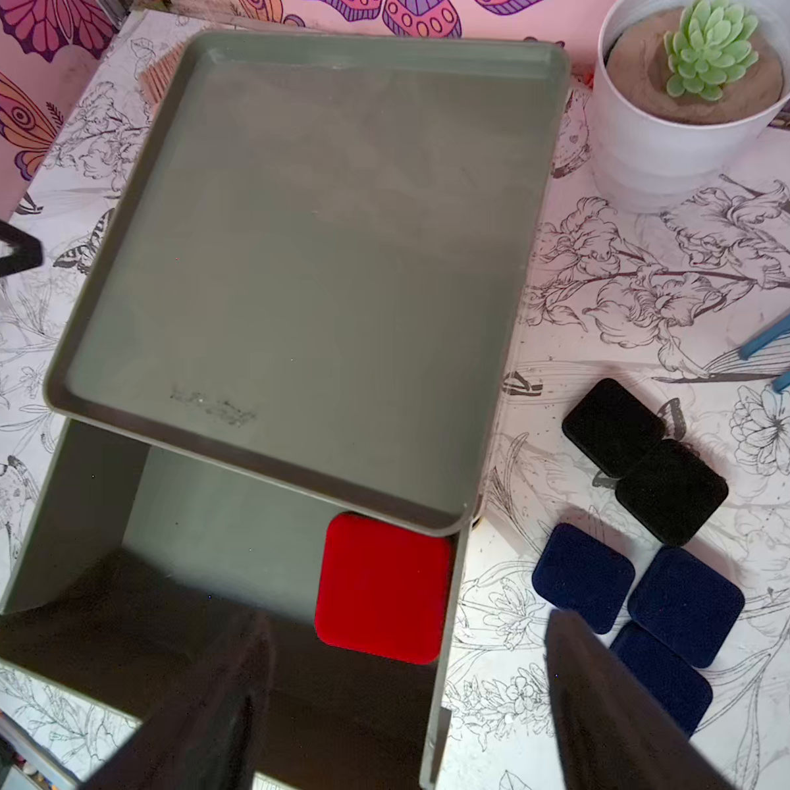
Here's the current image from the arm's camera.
How deep is the pulled-out grey-green top drawer at <224, 505> relative to the fingertips, in the gripper's pointing direction?
A: 1.8 in
B: 3.6 in
C: 5.0 in
D: 2.5 in
C: 5.0 in
What lateral offset separates the pulled-out grey-green top drawer at <224, 505> from the gripper's fingertips?
A: 4.0 in right
B: 4.0 in left
B: 4.0 in left
